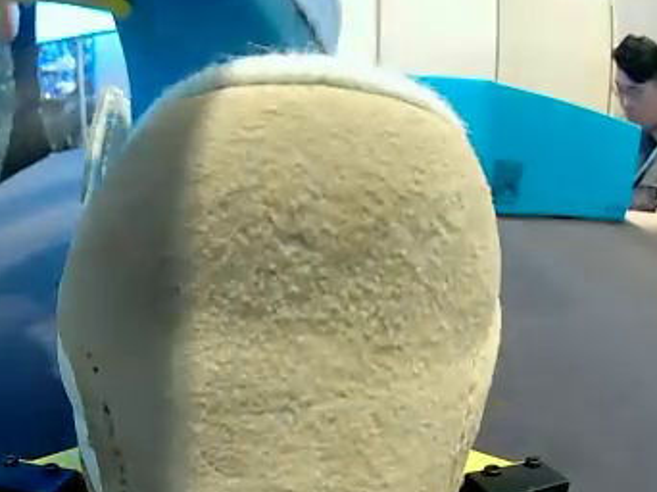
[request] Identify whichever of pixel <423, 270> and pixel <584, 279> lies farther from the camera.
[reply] Comparing pixel <584, 279> and pixel <423, 270>, the more distant object is pixel <584, 279>.
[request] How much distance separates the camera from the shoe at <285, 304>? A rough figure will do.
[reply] From the lens, the shoe at <285, 304> is about 2 in away.
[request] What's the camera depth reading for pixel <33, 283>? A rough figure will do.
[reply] From the look of it, pixel <33, 283> is 9 in from the camera.
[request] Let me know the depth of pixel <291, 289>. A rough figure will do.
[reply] From where the picture was taken, pixel <291, 289> is about 2 in away.
